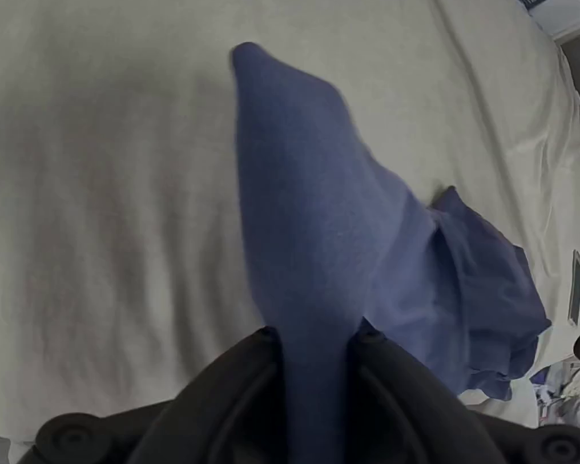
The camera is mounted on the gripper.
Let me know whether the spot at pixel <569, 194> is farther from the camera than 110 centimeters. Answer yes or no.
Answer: No
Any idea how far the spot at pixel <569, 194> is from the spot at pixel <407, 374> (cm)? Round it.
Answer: About 78 centimeters
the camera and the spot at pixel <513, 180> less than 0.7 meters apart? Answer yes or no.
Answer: Yes
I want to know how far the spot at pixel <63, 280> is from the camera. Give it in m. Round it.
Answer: About 0.15 meters
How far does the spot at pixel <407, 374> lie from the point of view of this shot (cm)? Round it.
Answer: About 7 centimeters
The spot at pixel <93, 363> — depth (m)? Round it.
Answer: About 0.15 meters
